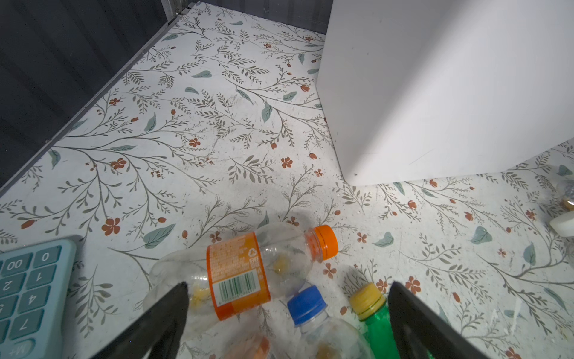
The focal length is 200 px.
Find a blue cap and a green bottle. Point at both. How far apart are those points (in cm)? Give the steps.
Blue cap: pixel (305, 304), depth ≈ 16.4 cm
Green bottle: pixel (367, 301), depth ≈ 18.4 cm
Offset in the image plane ≈ 5.9 cm
Depth offset = 18.4 - 16.4 = 2.0 cm
Distance = √(offset in the image plane² + depth offset²) = √(5.9² + 2.0²) = 6.2 cm
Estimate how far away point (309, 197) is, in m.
0.26
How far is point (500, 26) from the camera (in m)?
0.11
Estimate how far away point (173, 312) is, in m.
0.08
